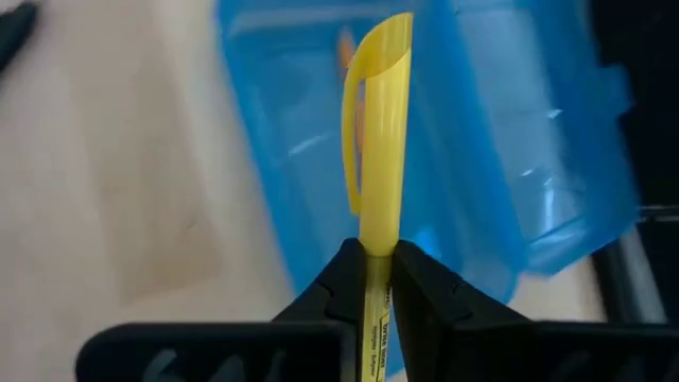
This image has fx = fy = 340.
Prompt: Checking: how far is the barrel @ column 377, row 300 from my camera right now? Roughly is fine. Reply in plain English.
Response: Around 95 millimeters.

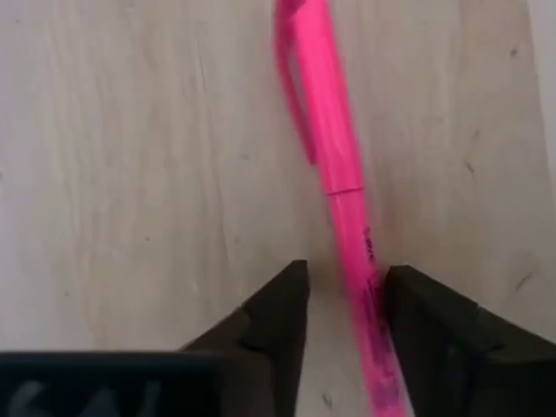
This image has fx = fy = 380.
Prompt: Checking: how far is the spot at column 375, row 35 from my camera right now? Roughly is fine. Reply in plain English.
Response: Around 101 millimeters.

